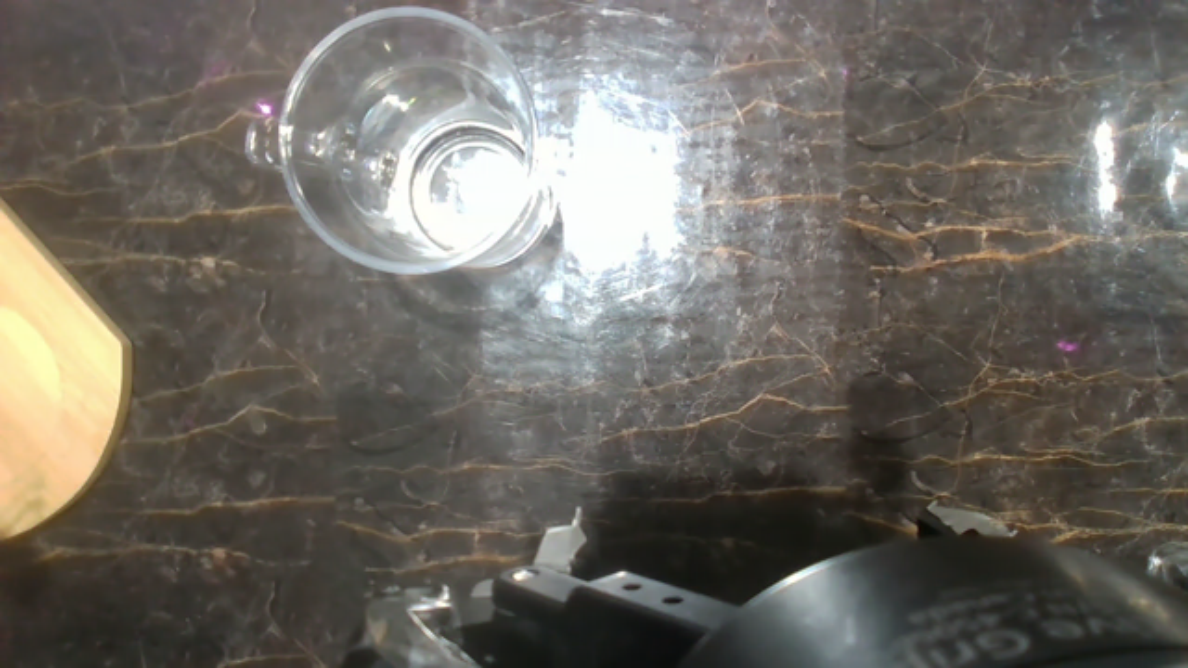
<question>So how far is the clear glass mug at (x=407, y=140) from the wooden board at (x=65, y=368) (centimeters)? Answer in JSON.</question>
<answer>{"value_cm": 20.4}</answer>
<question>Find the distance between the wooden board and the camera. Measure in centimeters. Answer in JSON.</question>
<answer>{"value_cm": 41.8}</answer>
